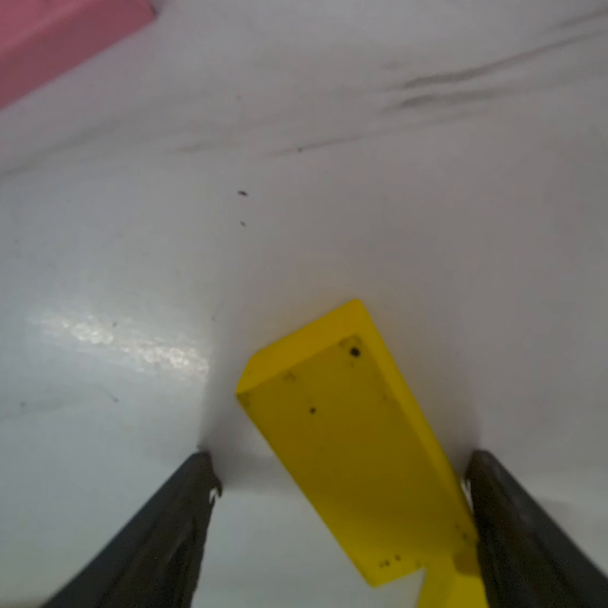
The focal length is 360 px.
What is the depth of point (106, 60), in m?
0.07
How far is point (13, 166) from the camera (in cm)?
7.6
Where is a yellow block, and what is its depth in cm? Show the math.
Pixel: (326, 398)
Edges: (291, 334), (418, 568)
Size in pixels = √((418 - 291)² + (568 - 334)²) = 266 px
Physical size ≈ 6.2 cm
Depth = focal length · physical size / size in pixels = 360 · 6.2 / 266 = 8.4 cm
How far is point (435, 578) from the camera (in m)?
0.10
